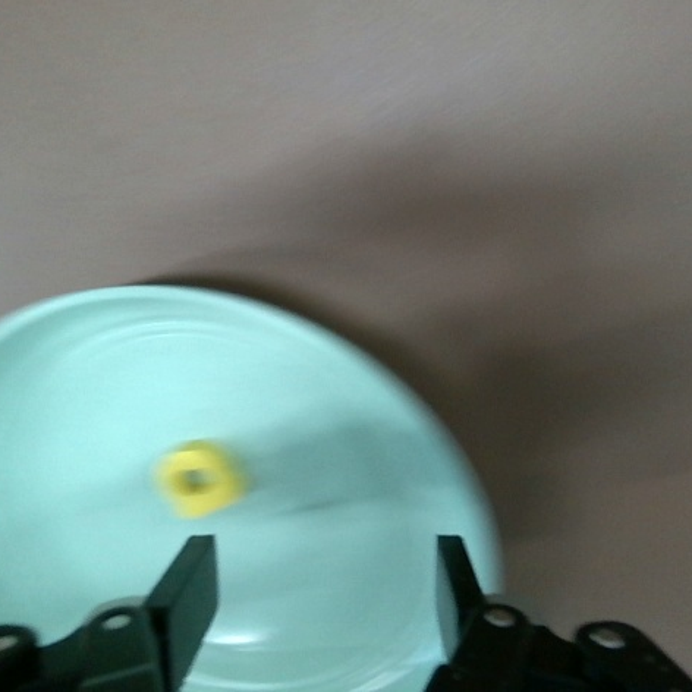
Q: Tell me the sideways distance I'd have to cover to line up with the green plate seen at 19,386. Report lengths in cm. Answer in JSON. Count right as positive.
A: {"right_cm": -10.4}
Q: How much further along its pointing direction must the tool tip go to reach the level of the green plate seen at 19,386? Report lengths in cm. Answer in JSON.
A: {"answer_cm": 2.9}
